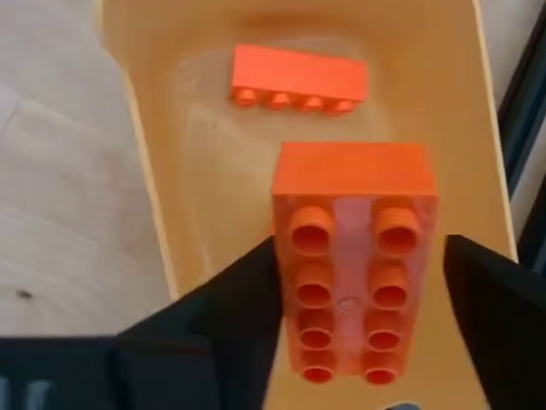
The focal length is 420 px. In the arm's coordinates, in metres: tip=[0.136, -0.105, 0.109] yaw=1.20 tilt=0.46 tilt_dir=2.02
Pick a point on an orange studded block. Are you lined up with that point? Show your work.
Orange studded block: pixel (353, 188)
Going straight down, the gripper lands at: (365, 250)
Error right in the image ≈ -0.013 m
Error up in the image ≈ 0.017 m
Image right, in the arm's axes = (cos(yaw), sin(yaw)) = (cos(1.20), sin(1.20)) = (0.362, 0.932)
Image up, in the arm's axes = (-sin(yaw), cos(yaw)) = (-0.932, 0.362)
Move = error right × image right + error up × image up = -0.013 × (0.362, 0.932) + 0.017 × (-0.932, 0.362) = (-0.021, -0.006) m
New position = tip + move = (0.136, -0.105) + (-0.021, -0.006) = (0.115, -0.111) m
Length of the move = √((-0.021)² + (-0.006)²) = 0.022 m
Lined up (within 0.02 m)? 0.022 ≥ 0.02, so no
